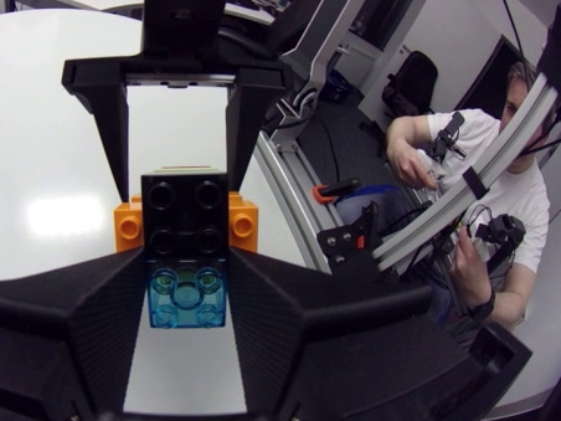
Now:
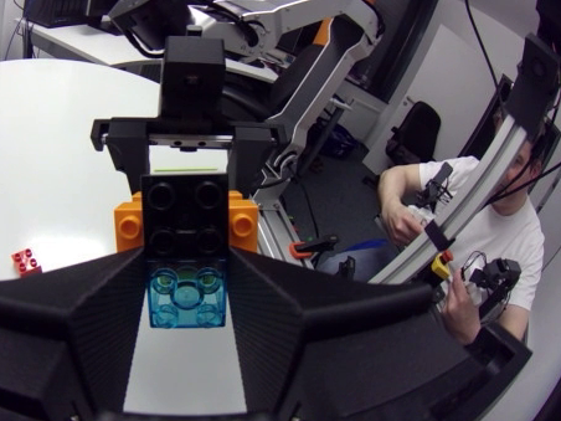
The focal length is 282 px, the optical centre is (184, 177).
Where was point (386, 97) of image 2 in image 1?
[381, 44]
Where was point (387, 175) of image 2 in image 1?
[396, 124]
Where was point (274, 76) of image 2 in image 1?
[271, 18]
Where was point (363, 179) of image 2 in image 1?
[359, 124]
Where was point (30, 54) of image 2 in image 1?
[12, 9]
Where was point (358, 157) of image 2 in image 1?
[353, 102]
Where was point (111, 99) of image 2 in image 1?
[105, 43]
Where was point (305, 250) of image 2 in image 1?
[329, 194]
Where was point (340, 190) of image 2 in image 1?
[338, 135]
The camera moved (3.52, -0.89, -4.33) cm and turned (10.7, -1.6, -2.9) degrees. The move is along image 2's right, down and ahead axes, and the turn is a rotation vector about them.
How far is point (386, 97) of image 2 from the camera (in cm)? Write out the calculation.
In image 1: (381, 44)
Lens distortion: too large to triangulate
Depth ≈ 290.3 cm
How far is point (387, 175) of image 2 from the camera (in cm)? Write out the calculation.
In image 1: (396, 124)
Lens distortion: too large to triangulate
Depth ≈ 64.9 cm
